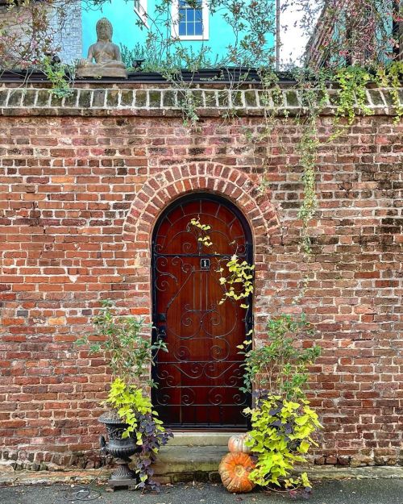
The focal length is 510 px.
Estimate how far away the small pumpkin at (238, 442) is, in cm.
470.7
